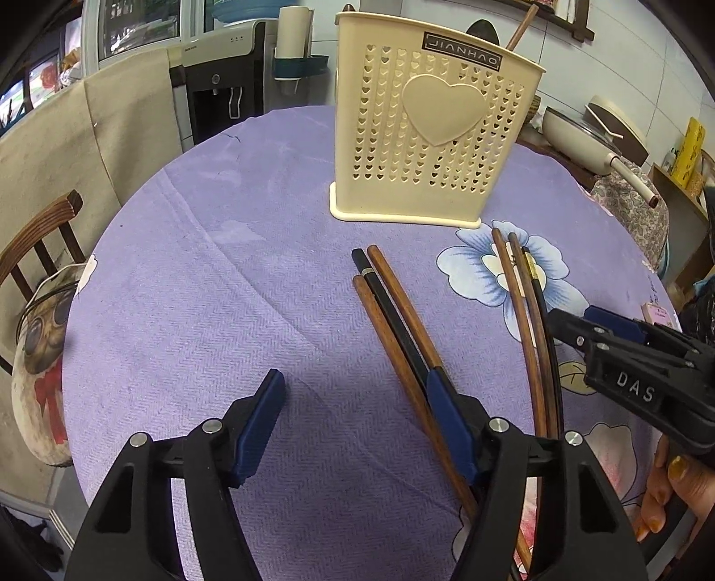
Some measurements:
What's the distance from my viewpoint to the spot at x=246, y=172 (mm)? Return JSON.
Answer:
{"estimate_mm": 246}
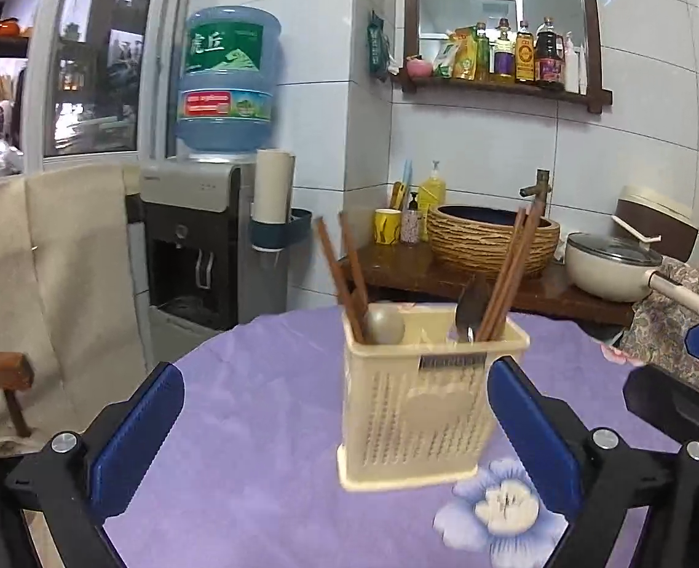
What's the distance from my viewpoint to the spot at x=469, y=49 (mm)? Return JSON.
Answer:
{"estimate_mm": 998}
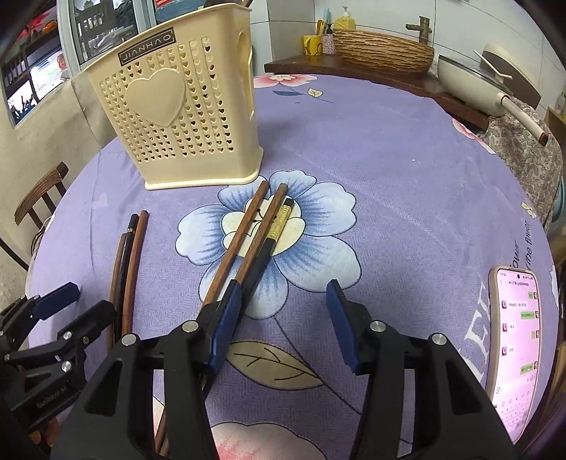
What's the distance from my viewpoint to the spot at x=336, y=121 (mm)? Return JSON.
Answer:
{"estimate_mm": 262}
